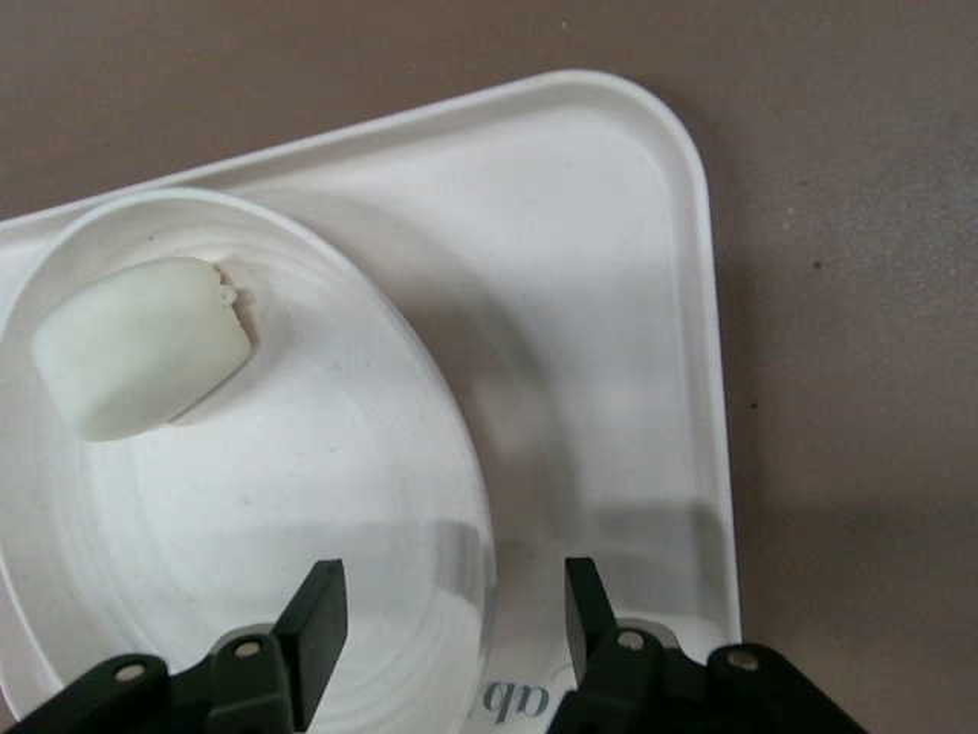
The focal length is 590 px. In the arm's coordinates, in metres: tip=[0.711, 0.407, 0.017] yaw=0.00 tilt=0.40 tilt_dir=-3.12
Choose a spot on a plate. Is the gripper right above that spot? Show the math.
Plate: at (158, 542)
Where the gripper would land: (471, 566)
Offset right in the picture ≈ -0.130 m
Offset up in the picture ≈ -0.012 m (as if seen from straight overhead; perspective puts the point's pixel above the landing spot)
Picture right, in the arm's axes = (cos(yaw), sin(yaw)) = (cos(0.00), sin(0.00)) = (1.000, 0.000)
Picture up, in the arm's axes = (-sin(yaw), cos(yaw)) = (0.000, 1.000)
Move = offset right × picture right + offset up × picture up = -0.130 × (1.000, 0.000) + (-0.012) × (0.000, 1.000) = (-0.130, -0.012) m
New position = tip + move = (0.711, 0.407) + (-0.130, -0.012) = (0.581, 0.395) m
Length of the move = √((-0.130)² + (-0.012)²) = 0.131 m
Lined up (within 0.02 m)? 0.131 ≥ 0.02, so no
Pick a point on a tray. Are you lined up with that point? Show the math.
Tray: at (527, 217)
Where the gripper would land: (471, 566)
Offset right in the picture ≈ 0.018 m
Offset up in the picture ≈ 0.100 m
Picture right, in the arm's axes = (cos(yaw), sin(yaw)) = (cos(0.00), sin(0.00)) = (1.000, 0.000)
Picture up, in the arm's axes = (-sin(yaw), cos(yaw)) = (0.000, 1.000)
Move = offset right × picture right + offset up × picture up = 0.018 × (1.000, 0.000) + 0.100 × (0.000, 1.000) = (0.018, 0.100) m
New position = tip + move = (0.711, 0.407) + (0.018, 0.100) = (0.729, 0.507) m
Length of the move = √(0.018² + 0.100²) = 0.102 m
Lined up (within 0.02 m)? 0.102 ≥ 0.02, so no
